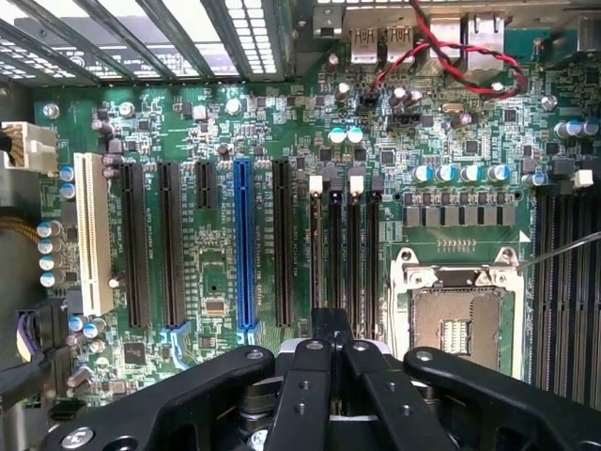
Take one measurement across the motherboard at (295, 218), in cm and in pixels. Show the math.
Physical size ≈ 26.7 cm
Opposite edges: (47, 233), (536, 204)
Apparent size = √((536 − 47)² + (233 − 204)²) = 490 px
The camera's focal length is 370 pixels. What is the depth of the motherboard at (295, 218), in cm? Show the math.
Distance = focal length × physical size / apparent size = 370 × 26.7 / 490 = 20.2 cm
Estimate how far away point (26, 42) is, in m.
0.148
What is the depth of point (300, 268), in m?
0.205
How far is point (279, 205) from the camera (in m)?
0.197
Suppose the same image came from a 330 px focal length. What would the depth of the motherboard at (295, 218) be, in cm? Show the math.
Distance = focal length × physical size / apparent size = 330 × 26.7 / 490 = 18.0 cm
